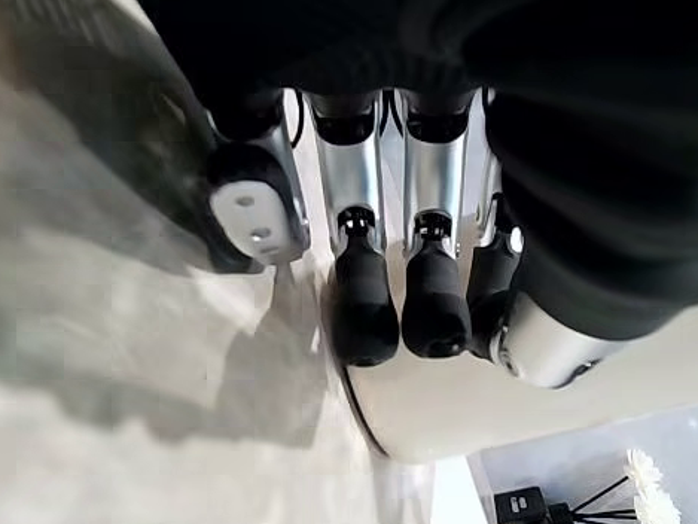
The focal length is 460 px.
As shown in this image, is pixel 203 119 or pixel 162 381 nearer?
pixel 162 381

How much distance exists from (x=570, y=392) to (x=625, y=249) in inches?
4.39

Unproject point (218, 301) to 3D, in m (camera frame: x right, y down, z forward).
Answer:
(-0.027, 0.008, 0.100)

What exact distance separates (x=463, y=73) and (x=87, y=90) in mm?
59

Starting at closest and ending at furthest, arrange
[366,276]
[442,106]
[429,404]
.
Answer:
[442,106] → [366,276] → [429,404]

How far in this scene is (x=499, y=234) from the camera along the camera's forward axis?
136mm

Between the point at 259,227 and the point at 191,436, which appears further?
the point at 259,227

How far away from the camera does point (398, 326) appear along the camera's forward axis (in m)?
0.129

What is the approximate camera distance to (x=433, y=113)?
0.114 meters

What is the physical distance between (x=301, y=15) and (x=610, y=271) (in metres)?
0.055

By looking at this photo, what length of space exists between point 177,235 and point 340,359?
3.36 inches

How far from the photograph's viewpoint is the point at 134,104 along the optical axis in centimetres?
9.2

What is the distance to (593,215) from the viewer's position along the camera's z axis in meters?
0.057

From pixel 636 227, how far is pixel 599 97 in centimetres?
1.6

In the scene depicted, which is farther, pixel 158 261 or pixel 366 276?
pixel 366 276

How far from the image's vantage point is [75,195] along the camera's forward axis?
0.073m

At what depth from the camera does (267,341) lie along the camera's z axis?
0.115m

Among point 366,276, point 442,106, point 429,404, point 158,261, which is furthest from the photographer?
point 429,404

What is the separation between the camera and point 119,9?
0.315ft

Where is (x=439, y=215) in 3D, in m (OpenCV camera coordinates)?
(0.028, -0.014, 0.141)

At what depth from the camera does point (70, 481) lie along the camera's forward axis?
0.060 meters

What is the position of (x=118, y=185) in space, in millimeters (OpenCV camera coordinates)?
(-37, -12, 82)

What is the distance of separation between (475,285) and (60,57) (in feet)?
0.361
